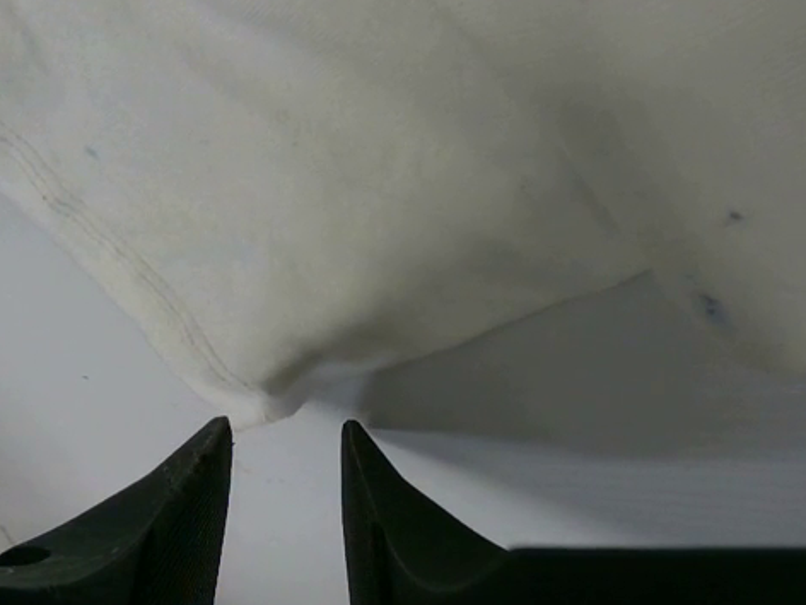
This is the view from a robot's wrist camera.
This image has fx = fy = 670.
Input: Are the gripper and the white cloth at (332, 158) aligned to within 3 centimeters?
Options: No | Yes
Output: No
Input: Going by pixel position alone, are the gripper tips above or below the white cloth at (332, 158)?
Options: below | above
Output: below
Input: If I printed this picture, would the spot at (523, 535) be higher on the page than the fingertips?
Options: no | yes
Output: no
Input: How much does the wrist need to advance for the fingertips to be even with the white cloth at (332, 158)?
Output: 0.011 meters
